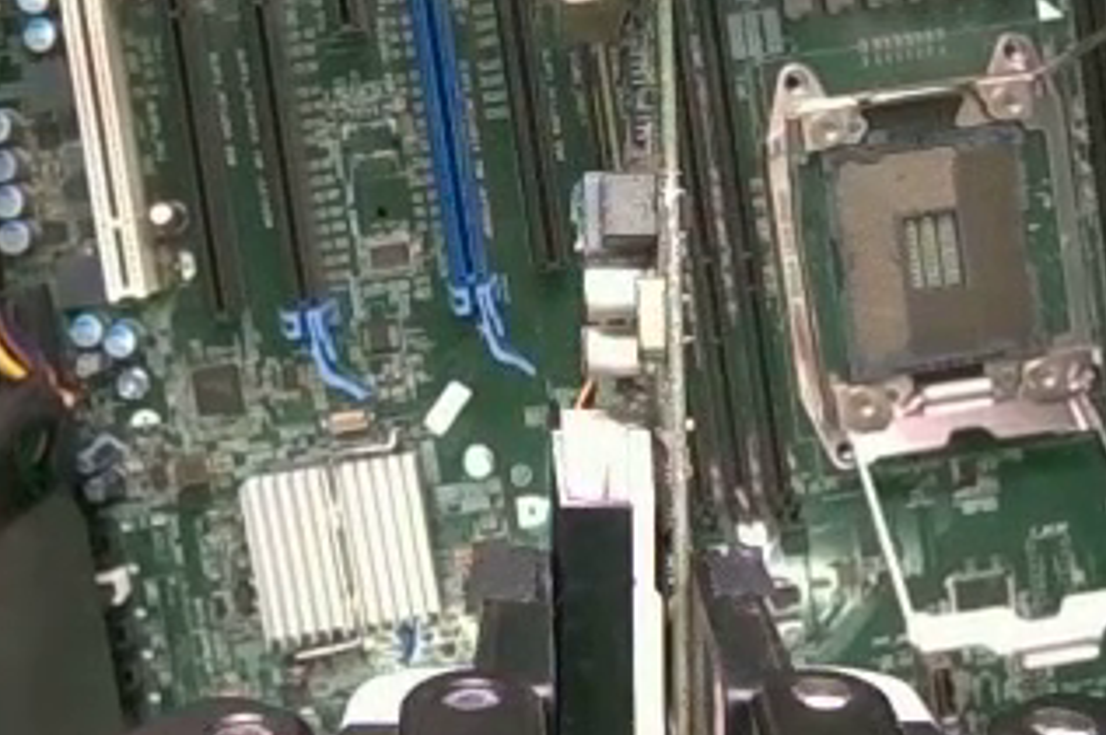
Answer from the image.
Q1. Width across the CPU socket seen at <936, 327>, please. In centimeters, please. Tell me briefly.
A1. Roughly 7.6 cm.

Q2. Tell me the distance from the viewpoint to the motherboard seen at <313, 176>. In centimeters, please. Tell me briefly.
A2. Maybe 34.2 cm.

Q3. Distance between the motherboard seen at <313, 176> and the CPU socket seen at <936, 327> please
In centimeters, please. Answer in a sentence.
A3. I'd say 16.0 cm.

